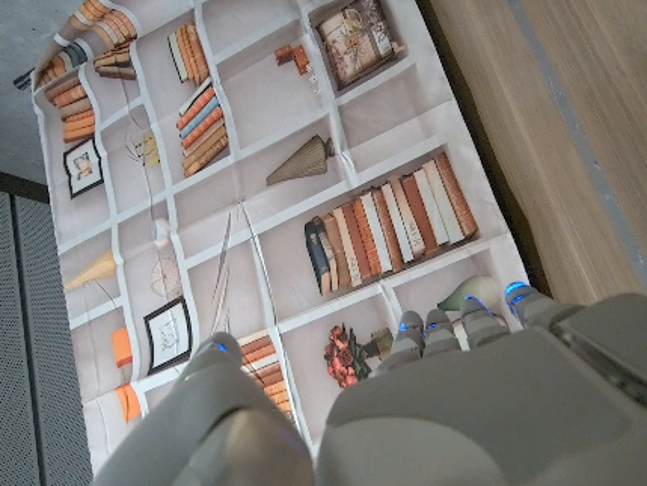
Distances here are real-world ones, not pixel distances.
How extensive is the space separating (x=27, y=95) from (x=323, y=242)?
115.9cm

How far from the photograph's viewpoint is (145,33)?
78.3 cm

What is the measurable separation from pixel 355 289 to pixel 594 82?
0.363 metres

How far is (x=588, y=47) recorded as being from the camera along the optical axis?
22.4 centimetres

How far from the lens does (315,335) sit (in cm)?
52.8

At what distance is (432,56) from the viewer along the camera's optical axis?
1.770 ft

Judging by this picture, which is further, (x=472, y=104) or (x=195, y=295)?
(x=195, y=295)

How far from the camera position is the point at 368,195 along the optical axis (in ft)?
1.774

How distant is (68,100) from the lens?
2.694ft

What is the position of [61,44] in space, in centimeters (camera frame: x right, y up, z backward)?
(-58.6, 40.6, -83.6)

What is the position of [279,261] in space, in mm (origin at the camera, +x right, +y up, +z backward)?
(-72, -31, -576)

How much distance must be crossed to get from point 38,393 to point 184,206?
1.042 metres

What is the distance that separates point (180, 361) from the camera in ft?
1.987

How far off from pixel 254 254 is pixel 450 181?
0.342 m

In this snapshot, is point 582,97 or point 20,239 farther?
point 20,239

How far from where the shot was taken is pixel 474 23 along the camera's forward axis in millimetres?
412

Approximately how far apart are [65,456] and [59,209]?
36.27 inches

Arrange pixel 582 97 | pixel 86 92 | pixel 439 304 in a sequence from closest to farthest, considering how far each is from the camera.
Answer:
pixel 582 97
pixel 439 304
pixel 86 92

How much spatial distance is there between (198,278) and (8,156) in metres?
1.187

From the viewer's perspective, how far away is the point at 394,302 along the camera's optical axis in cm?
48.8

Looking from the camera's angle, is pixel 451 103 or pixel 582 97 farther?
pixel 451 103

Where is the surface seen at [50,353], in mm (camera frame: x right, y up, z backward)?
(-990, -377, -1282)

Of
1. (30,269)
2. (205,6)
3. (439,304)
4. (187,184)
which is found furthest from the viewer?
(30,269)
